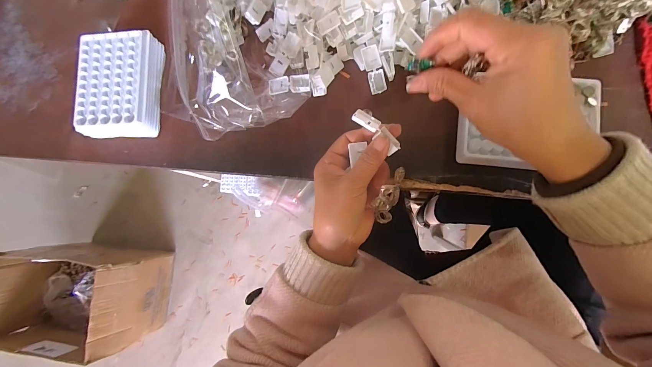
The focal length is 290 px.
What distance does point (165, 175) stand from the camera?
1.161 meters

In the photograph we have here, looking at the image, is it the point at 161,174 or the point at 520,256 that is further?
the point at 161,174

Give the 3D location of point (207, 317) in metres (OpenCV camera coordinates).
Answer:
(-0.447, 0.505, 1.105)

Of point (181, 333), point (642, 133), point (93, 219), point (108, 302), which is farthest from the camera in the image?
point (93, 219)

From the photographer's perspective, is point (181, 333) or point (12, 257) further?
point (181, 333)

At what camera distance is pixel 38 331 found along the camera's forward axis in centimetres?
99.6

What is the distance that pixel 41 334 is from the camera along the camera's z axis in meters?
1.000

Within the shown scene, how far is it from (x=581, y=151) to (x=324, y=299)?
246 millimetres

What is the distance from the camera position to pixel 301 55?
0.368 metres

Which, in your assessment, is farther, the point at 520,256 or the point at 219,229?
the point at 219,229

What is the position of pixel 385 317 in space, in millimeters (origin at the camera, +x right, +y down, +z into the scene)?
(59, 134, 294)

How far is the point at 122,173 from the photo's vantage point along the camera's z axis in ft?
3.999

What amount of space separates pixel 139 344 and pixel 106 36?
44.17 inches

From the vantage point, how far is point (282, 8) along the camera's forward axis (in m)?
0.361

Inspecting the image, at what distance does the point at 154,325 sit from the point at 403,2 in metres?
1.208

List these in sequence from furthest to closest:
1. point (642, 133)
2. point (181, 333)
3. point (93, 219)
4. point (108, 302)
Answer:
point (93, 219) > point (181, 333) > point (108, 302) > point (642, 133)

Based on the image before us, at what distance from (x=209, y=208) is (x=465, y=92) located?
42.15 inches

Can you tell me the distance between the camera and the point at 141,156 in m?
0.394

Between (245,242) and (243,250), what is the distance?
2.9 centimetres

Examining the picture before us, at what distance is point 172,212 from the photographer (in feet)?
3.790

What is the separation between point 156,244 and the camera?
44.38 inches

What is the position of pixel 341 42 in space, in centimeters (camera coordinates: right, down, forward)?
(1.9, -17.3, 36.0)

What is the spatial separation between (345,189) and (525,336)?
178 millimetres
